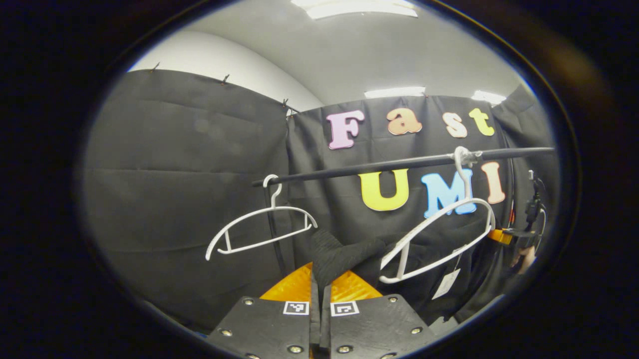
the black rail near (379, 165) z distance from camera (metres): 0.267
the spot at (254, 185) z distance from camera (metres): 0.447
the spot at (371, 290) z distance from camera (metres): 0.079
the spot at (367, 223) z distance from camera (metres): 0.880
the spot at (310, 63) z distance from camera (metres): 1.859
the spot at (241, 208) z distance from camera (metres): 0.811
